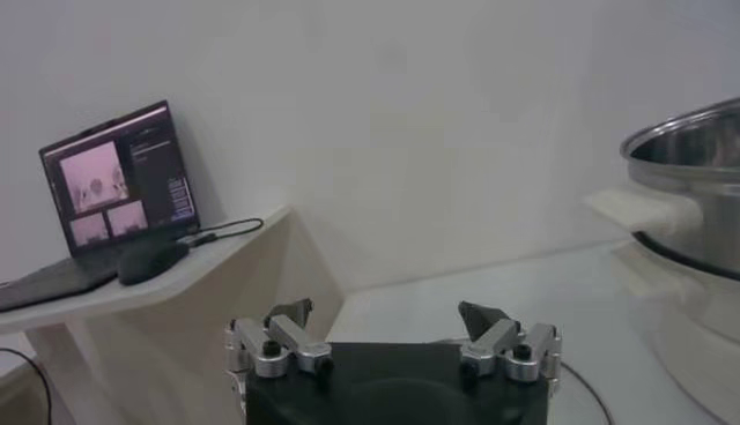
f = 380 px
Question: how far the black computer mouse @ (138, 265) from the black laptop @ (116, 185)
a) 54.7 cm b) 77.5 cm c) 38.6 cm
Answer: c

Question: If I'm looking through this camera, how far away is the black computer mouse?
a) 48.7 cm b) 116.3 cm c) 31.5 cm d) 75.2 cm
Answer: a

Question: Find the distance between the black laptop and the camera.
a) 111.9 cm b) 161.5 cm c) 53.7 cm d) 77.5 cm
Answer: d

